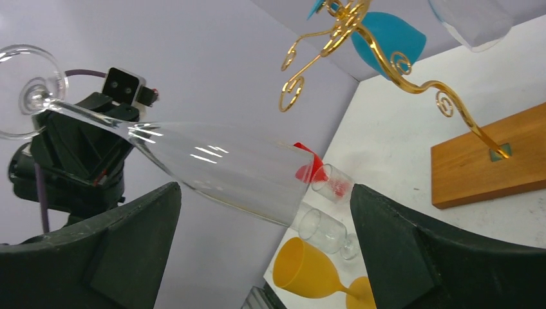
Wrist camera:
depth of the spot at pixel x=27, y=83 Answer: 19.8 centimeters
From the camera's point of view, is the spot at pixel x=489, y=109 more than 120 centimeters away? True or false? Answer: false
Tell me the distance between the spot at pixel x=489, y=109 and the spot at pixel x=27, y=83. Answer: 61.3 centimeters
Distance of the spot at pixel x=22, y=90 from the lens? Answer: 19.7 centimeters
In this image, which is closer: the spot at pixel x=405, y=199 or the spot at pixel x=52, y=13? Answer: the spot at pixel x=405, y=199
